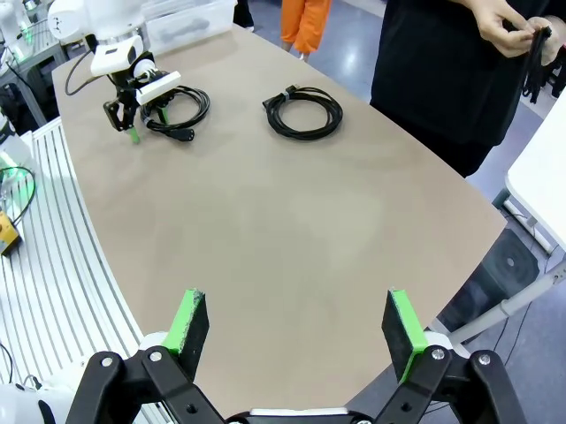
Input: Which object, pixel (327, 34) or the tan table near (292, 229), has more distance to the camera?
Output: pixel (327, 34)
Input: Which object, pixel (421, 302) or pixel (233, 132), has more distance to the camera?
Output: pixel (233, 132)
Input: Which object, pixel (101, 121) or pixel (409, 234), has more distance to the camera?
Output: pixel (101, 121)
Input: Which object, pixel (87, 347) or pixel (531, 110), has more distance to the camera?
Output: pixel (531, 110)
